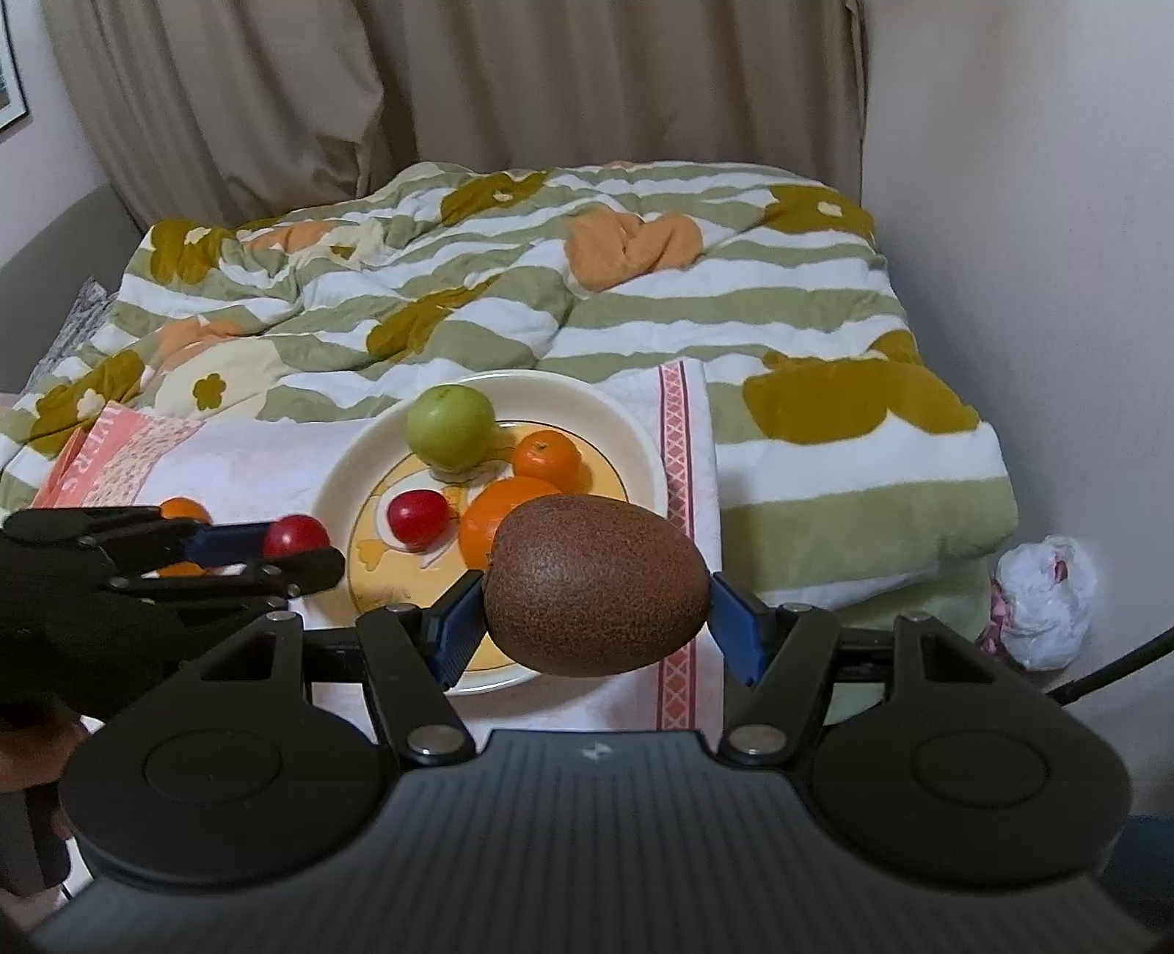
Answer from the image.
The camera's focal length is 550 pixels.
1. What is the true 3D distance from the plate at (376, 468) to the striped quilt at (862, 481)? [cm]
~36.2 cm
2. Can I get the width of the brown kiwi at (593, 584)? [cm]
I'd put it at 5.4 cm.
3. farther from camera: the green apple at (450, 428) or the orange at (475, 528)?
That's the green apple.
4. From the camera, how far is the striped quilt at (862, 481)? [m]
Its depth is about 0.407 m.
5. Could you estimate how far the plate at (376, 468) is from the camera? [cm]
That's 32.3 cm.
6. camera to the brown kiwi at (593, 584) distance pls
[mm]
Its depth is about 118 mm.
